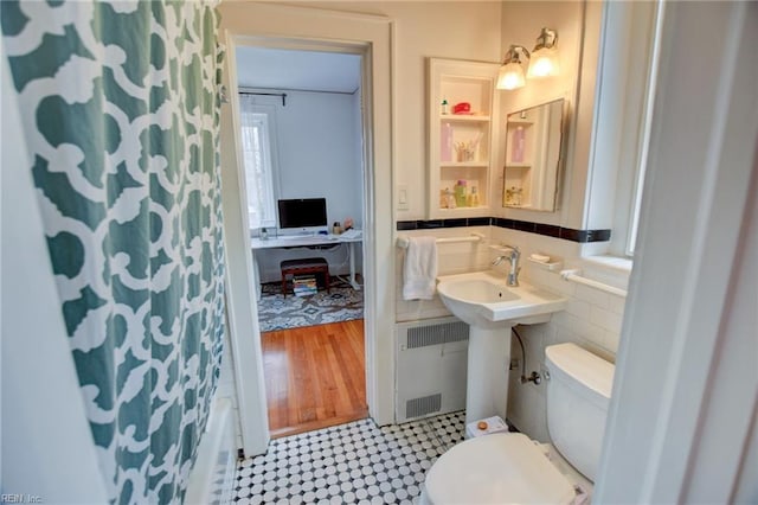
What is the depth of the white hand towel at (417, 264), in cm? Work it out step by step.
Edge pixels: (421, 236), (419, 300)
Physical span ≈ 32.7 cm
Apparent span = √((421 − 419)² + (300 − 236)²) = 64 px
Focal length ≈ 340 px
Distance from the camera = focal length × physical span ÷ apparent span = 340 × 32.7 ÷ 64 = 173.7 cm
